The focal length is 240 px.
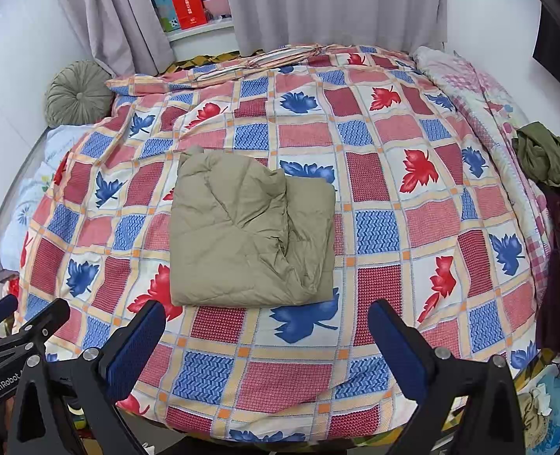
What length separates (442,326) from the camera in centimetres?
35.3

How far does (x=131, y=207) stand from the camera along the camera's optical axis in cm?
54.9

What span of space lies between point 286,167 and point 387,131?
32.0cm

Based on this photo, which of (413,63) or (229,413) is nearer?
(229,413)

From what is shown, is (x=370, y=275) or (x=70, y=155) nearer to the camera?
(x=370, y=275)

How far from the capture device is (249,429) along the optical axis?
0.957 ft

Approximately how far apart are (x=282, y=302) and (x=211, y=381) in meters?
0.201

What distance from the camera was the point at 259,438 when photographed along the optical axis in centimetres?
28.4

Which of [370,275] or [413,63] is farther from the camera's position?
[413,63]

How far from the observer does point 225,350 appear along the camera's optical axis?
382 mm

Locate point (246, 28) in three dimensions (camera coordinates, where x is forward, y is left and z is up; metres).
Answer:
(0.766, 0.126, 0.857)

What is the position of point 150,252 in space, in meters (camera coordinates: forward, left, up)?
(0.488, 0.292, -0.055)

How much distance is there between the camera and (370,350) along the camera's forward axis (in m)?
0.361

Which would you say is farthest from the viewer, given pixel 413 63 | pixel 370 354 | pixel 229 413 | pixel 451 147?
pixel 413 63

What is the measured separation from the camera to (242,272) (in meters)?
0.359

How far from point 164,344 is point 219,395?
0.151 m

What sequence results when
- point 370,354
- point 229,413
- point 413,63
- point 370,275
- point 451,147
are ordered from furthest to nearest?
point 413,63, point 451,147, point 370,275, point 370,354, point 229,413

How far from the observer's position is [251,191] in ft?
1.344

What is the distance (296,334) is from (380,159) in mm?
468

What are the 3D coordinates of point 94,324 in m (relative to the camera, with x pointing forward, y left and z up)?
(0.405, 0.433, -0.227)

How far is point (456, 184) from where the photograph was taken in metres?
0.478

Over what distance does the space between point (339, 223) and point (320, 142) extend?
0.813ft

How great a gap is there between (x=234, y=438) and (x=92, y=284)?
1.606 ft
